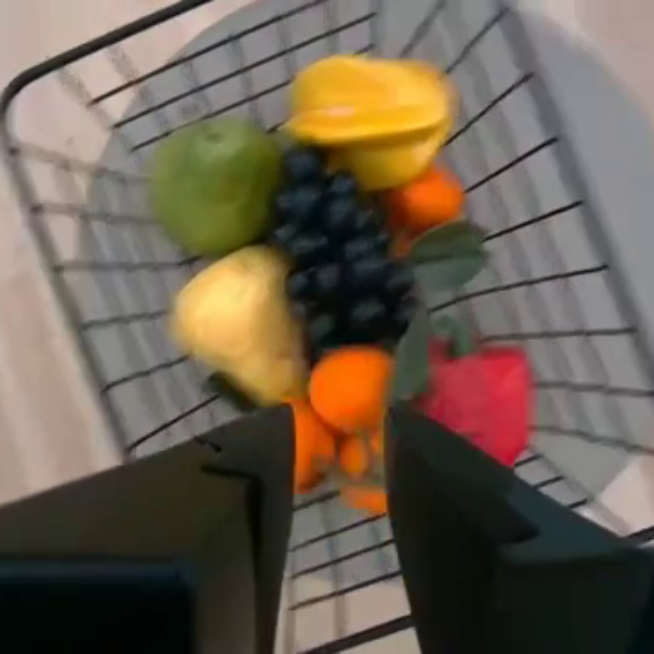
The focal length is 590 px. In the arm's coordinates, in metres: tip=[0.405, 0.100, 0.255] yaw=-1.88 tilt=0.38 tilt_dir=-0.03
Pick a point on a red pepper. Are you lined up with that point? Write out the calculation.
Red pepper: pixel (482, 400)
Where the gripper would land: (342, 357)
Gap right in the image ≈ 0.071 m
Gap up in the image ≈ -0.018 m
Image right, in the arm's axes = (cos(yaw), sin(yaw)) = (cos(-1.88), sin(-1.88)) = (-0.304, -0.953)
Image up, in the arm's axes = (-sin(yaw), cos(yaw)) = (0.953, -0.304)
Move = gap right · image right + gap up · image up = 0.071 · (-0.304, -0.953) + (-0.018) · (0.953, -0.304) = (-0.039, -0.062) m
New position = tip + move = (0.405, 0.100) + (-0.039, -0.062) = (0.366, 0.038) m
Distance to move = √((-0.039)² + (-0.062)²) = 0.073 m
Lined up (within 0.02 m)? 0.073 ≥ 0.02, so no
